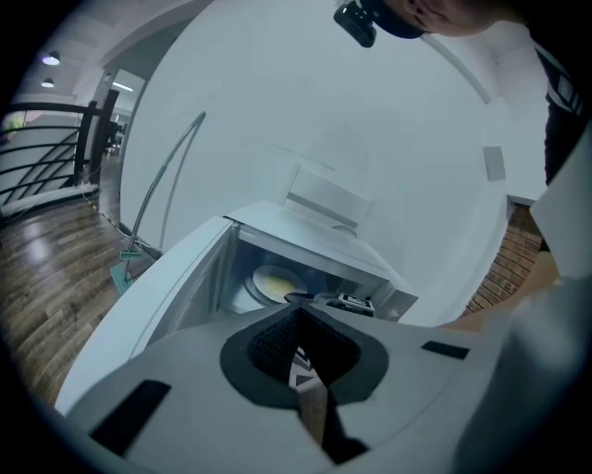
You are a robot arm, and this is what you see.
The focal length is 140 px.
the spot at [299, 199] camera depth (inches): 20.2
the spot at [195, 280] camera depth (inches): 4.2
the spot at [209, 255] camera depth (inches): 5.4
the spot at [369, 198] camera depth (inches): 21.0
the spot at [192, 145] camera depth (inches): 19.1
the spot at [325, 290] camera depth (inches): 17.0
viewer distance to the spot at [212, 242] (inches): 5.7
